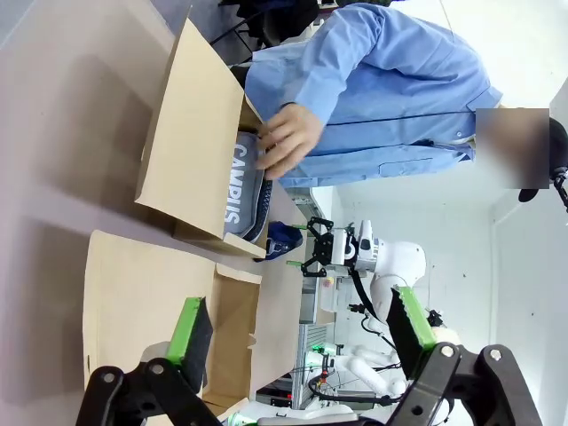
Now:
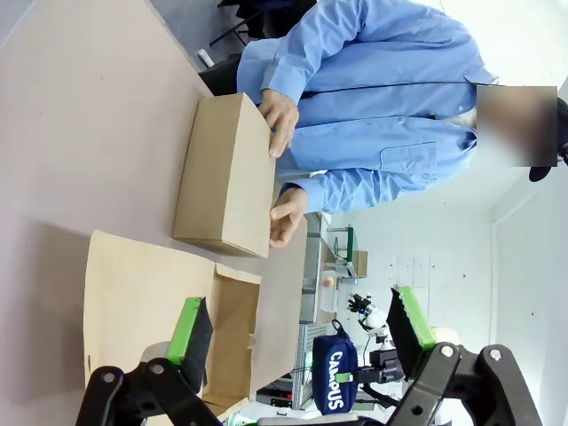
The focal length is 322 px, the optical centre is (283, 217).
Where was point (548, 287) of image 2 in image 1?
[548, 287]
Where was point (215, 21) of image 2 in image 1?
[215, 21]
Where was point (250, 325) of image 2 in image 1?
[250, 325]
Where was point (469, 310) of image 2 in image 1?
[469, 310]
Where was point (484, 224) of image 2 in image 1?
[484, 224]
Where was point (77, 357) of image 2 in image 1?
[76, 357]
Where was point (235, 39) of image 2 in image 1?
[236, 38]
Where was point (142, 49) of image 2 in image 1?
[142, 48]
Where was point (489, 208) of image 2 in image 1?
[489, 208]
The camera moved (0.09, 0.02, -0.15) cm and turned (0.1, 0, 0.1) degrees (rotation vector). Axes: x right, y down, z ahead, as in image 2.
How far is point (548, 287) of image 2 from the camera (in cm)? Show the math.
Match in image 1: (548, 287)
Lens distortion: too large to triangulate
Depth by eye: about 229.9 cm
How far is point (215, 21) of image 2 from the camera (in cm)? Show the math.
Match in image 1: (215, 21)
Lens distortion: too large to triangulate
Depth by eye: about 181.6 cm
